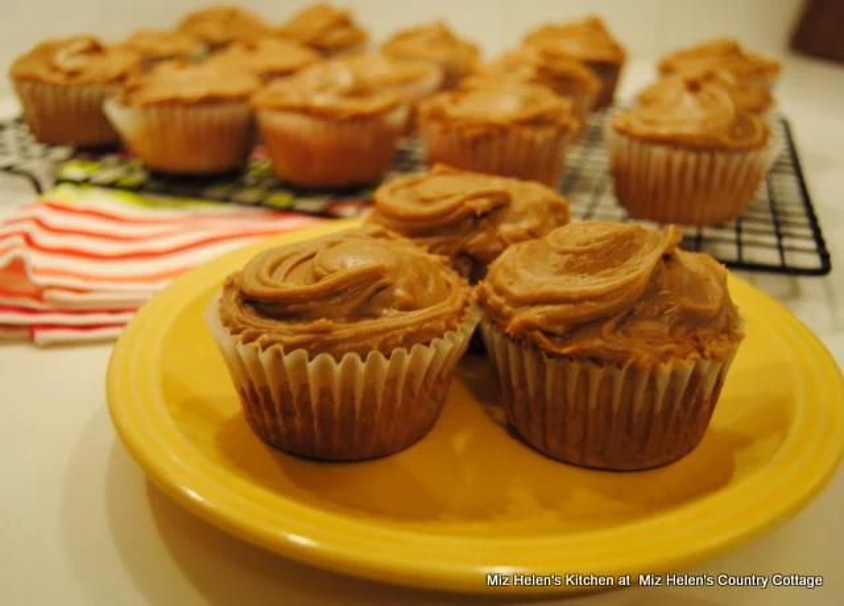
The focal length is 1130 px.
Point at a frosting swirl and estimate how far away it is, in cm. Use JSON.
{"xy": [612, 296], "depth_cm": 29.4}
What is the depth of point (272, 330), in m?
0.299
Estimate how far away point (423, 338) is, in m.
0.304
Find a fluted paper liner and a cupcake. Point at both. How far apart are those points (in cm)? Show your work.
Fluted paper liner: at (340, 394), depth: about 30.5 cm
Cupcake: at (343, 343), depth: about 29.5 cm
Offset in the image plane: about 1.4 cm
Depth offset = 30.5 - 29.5 = 1.0 cm
Straight-line distance = sqrt(offset in the image plane^2 + depth offset^2) = sqrt(1.4^2 + 1.0^2) = 1.7 cm
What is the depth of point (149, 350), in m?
0.331
